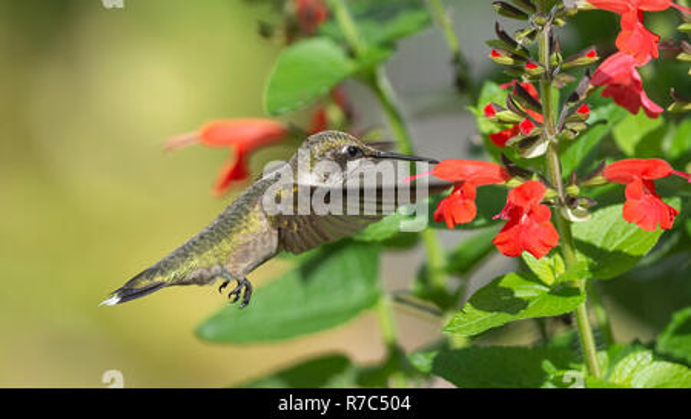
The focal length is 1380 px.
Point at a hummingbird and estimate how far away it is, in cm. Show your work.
Position in the image: (264, 226)
Opposite edges: (102, 303), (430, 158)
Apparent span = √((430 - 102)² + (303 - 158)²) = 359 px
Physical span ≈ 8.0 cm
Distance from the camera = focal length · physical span / apparent span = 1380 · 8.0 / 359 = 30.8 cm
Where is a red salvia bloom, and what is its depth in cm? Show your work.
Position in the image: (235, 141)
Opposite edges: (166, 149), (286, 132)
Apparent span = √((286 - 166)² + (149 - 132)²) = 121 px
Physical span ≈ 3.3 cm
Distance from the camera = focal length · physical span / apparent span = 1380 · 3.3 / 121 = 37.6 cm
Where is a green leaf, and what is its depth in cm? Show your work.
Position in the image: (303, 298)
Opposite edges: (204, 339), (378, 264)
Apparent span = √((378 - 204)² + (339 - 264)²) = 189 px
Physical span ≈ 5.1 cm
Distance from the camera = focal length · physical span / apparent span = 1380 · 5.1 / 189 = 37.2 cm
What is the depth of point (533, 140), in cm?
26.5
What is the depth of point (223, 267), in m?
0.311
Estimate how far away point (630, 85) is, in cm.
27.2
